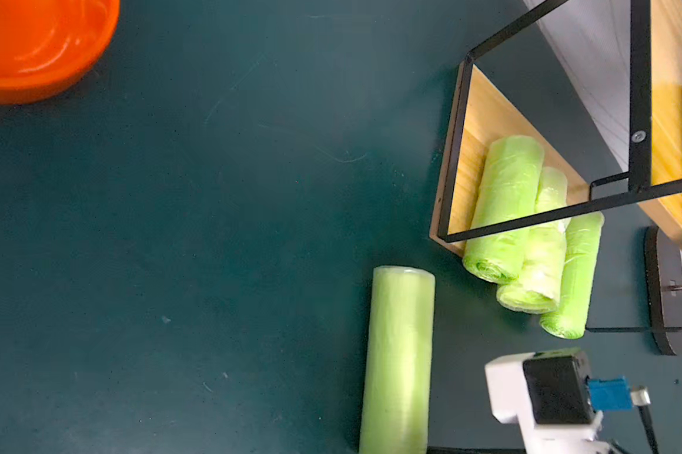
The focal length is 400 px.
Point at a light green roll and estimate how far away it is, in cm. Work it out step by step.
Location: (401, 325)
Opposite edges: (366, 367), (430, 372)
Size in pixels = √((430 - 366)² + (372 - 367)²) = 64 px
True size ≈ 4.7 cm
Distance = focal length × true size / size in pixels = 400 × 4.7 / 64 = 29.4 cm
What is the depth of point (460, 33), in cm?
43.5
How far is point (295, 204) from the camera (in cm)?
29.4
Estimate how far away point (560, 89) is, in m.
0.554
